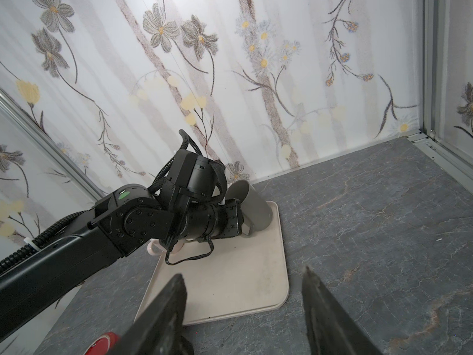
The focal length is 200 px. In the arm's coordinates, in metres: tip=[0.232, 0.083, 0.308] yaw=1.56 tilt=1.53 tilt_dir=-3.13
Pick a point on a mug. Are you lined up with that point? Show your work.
Mug: at (251, 208)
Where the gripper would land if lowered straight down: below the picture
Error right in the picture: about -0.075 m
Error up in the picture: about 0.321 m
Picture right, in the arm's axes = (cos(yaw), sin(yaw)) = (cos(1.56), sin(1.56)) = (0.011, 1.000)
Picture up, in the arm's axes = (-sin(yaw), cos(yaw)) = (-1.000, 0.011)
Move = error right * picture right + error up * picture up = -0.075 * (0.011, 1.000) + 0.321 * (-1.000, 0.011) = (-0.322, -0.071) m
New position = tip + move = (0.232, 0.083) + (-0.322, -0.071) = (-0.090, 0.012) m
Length of the move = sqrt((-0.322)^2 + (-0.071)^2) = 0.330 m
Lined up (within 0.02 m)? 0.330 >= 0.02, so no
